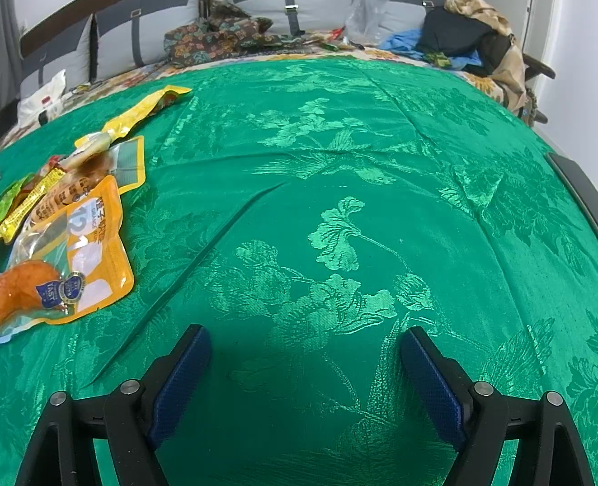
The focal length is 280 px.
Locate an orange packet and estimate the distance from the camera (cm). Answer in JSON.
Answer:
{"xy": [98, 237], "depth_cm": 14.2}

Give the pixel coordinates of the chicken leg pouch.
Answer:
[35,287]

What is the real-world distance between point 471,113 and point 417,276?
0.998 feet

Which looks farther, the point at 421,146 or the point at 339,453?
the point at 421,146

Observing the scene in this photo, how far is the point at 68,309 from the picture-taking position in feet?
0.401

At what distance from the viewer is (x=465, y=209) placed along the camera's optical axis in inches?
6.72

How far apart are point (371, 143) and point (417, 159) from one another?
0.042 meters

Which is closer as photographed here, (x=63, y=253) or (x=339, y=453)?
(x=339, y=453)

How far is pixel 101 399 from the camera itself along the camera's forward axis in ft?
0.198

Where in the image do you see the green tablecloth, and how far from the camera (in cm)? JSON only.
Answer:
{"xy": [351, 183], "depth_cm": 18.8}

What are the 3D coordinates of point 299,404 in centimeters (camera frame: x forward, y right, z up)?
(10.0, 0.0, -6.6)

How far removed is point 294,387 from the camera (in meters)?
0.105

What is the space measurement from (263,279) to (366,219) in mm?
72

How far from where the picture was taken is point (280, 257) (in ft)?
0.485

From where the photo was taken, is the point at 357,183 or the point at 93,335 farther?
the point at 357,183

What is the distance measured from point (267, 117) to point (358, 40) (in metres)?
0.978

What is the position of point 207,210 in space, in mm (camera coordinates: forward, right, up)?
(174, -59, 21)

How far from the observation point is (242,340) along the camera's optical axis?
0.391ft

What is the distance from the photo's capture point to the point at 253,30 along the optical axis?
72.3 centimetres

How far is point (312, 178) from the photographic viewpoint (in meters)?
0.192
